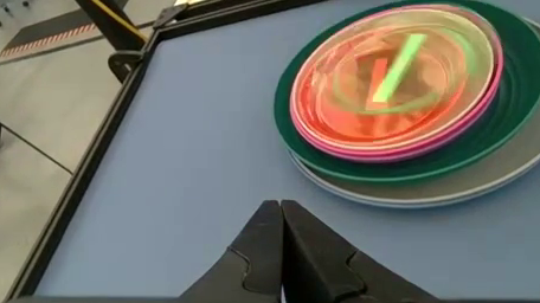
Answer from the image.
<question>Which is at less depth: the spot at column 94, row 4 or the spot at column 495, row 257?</question>
<answer>spot at column 495, row 257</answer>
<question>Which is at less depth: the spot at column 354, row 154 or the spot at column 402, row 57?</question>
<answer>spot at column 354, row 154</answer>
<question>Which is at less depth: the spot at column 142, row 1 or the spot at column 315, row 212?</question>
<answer>spot at column 315, row 212</answer>
<question>Tell me how far it is between the spot at column 94, row 4 and the spot at column 354, row 154. [cm] Digits only.</question>
<answer>139</answer>
<question>Between the spot at column 495, row 257 and the spot at column 299, row 237, how far is it in cm? Digits only.</question>
<answer>27</answer>
<question>How far back from the lens is the spot at column 299, row 237 in cm? Digits only.</question>
<answer>8</answer>
